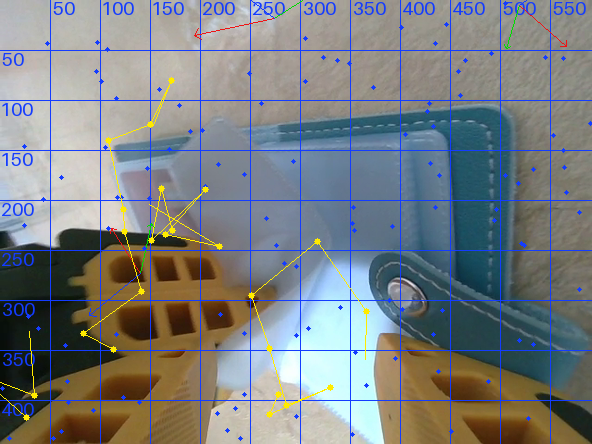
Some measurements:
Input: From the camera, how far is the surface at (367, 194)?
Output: 8.7 centimetres
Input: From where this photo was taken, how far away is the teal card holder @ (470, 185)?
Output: 7.3 centimetres
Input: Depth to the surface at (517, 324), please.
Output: 6.6 centimetres
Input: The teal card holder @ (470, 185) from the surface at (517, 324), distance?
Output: 2.7 centimetres
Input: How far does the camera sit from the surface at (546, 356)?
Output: 6.5 centimetres
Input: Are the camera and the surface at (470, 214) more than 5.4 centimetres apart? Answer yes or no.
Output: Yes
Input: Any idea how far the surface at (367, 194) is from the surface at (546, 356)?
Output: 4.7 centimetres
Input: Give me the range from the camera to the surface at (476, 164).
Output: 7.1 centimetres
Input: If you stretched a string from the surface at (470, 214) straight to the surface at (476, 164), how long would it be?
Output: 1.0 centimetres
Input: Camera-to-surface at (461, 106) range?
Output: 7.1 centimetres
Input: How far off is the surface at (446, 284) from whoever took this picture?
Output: 7.4 centimetres
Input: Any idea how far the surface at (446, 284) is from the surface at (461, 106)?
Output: 3.5 centimetres
